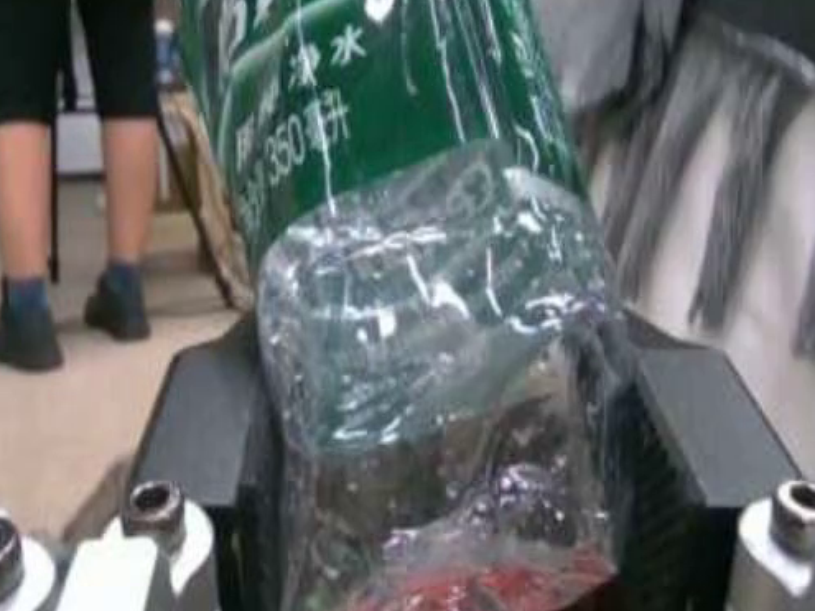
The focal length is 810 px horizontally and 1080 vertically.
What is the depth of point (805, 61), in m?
0.342
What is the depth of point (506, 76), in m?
0.121
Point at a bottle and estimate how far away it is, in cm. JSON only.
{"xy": [315, 53], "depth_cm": 12.1}
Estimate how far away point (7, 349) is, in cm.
155.5
